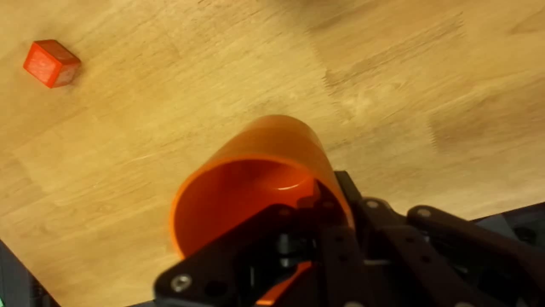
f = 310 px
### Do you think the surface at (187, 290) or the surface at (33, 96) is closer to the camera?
the surface at (187, 290)

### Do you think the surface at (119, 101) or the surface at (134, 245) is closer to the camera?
the surface at (119, 101)

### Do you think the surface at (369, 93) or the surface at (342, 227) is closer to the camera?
the surface at (342, 227)

